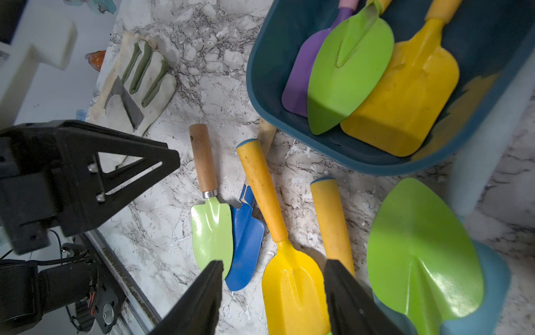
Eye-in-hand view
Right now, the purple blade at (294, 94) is 16.4 cm from the gripper tips.
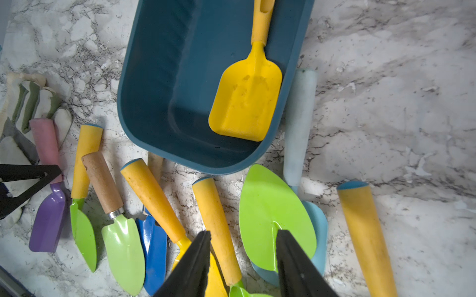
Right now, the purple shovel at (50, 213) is 35.6 cm from the gripper tips.
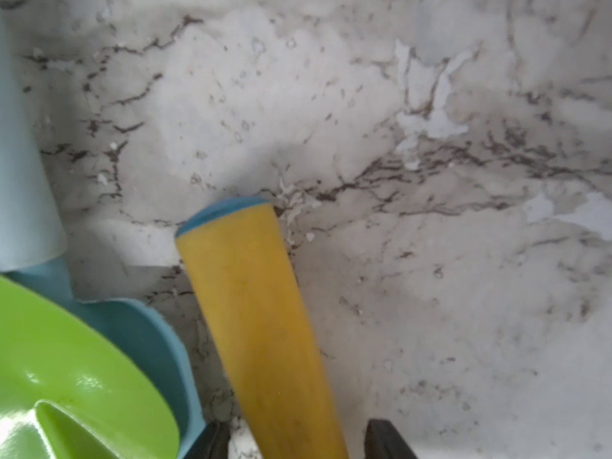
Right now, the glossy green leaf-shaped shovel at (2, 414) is 8.3 cm from the gripper tips.
